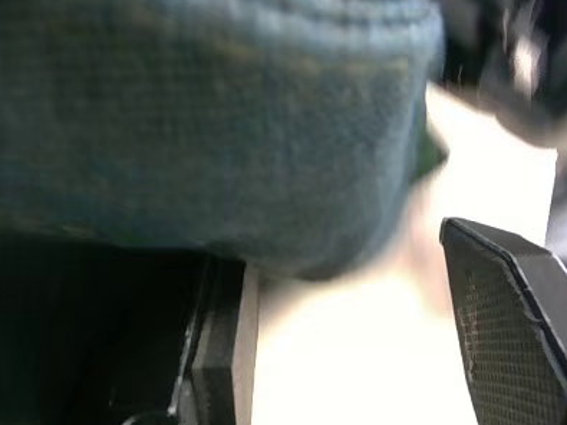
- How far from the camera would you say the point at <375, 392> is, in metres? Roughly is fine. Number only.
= 0.15
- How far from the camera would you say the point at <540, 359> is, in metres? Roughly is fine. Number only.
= 0.06
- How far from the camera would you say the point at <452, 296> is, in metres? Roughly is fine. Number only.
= 0.09
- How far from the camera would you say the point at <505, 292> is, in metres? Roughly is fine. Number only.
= 0.07
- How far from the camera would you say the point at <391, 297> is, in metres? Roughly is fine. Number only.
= 0.17
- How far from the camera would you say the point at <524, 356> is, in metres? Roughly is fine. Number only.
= 0.06
